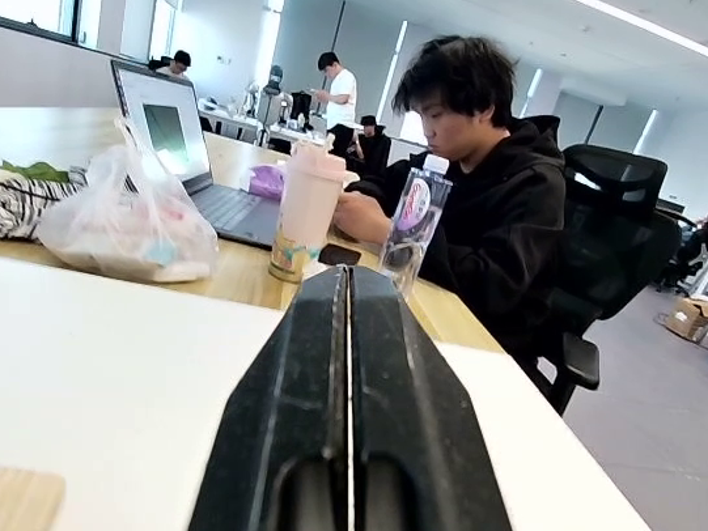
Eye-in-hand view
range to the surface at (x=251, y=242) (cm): 61.3
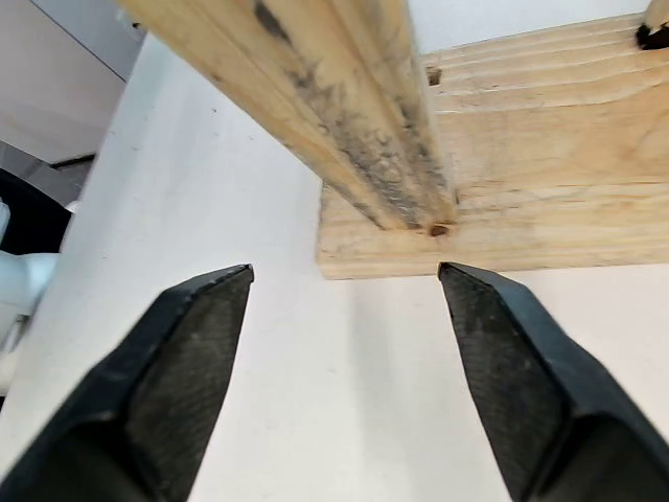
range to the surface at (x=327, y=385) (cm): 15.3
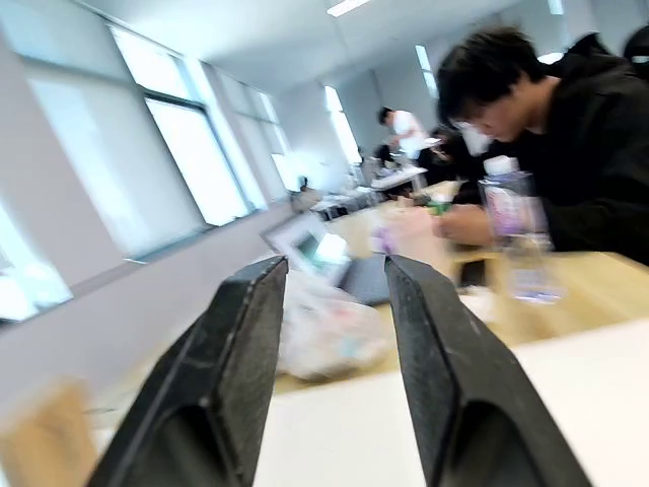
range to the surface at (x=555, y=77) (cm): 67.9
